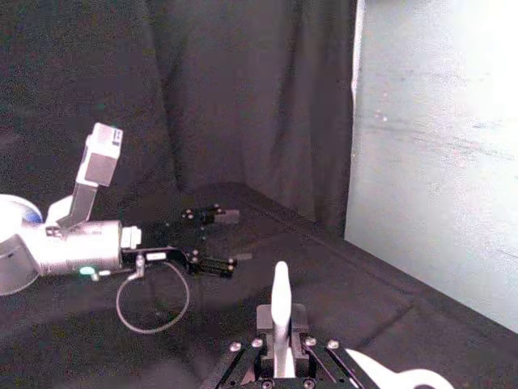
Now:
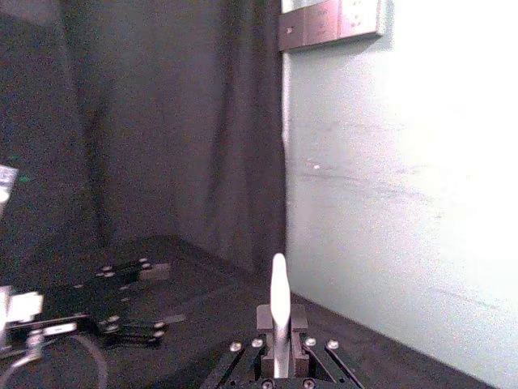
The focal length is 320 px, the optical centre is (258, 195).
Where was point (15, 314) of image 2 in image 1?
[125, 242]
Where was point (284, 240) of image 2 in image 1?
[347, 191]
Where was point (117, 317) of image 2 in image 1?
[198, 251]
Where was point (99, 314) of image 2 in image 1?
[185, 248]
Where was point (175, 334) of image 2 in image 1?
[244, 269]
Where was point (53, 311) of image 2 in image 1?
[150, 242]
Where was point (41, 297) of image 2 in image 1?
[140, 230]
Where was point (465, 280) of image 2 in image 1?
out of view
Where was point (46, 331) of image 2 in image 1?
[146, 257]
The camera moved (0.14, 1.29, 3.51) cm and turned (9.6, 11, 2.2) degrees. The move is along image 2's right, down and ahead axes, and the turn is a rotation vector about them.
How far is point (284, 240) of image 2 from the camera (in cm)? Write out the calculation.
Match in image 1: (347, 191)
Lens distortion: small
Without the rotation = (347, 191) rotated by (-9.6, -11, -2.2) degrees = (285, 242)
Disparity in y = 242 − 240 = 2 px, too small to triangulate
Depth by eye ≈ 89.9 cm
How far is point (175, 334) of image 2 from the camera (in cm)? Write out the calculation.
Match in image 1: (244, 269)
Lens distortion: small
Without the rotation = (244, 269) rotated by (-9.6, -11, -2.2) degrees = (183, 333)
Disparity in x = 183 − 175 = 8 px, too small to triangulate
Depth by eye ≈ 44.3 cm
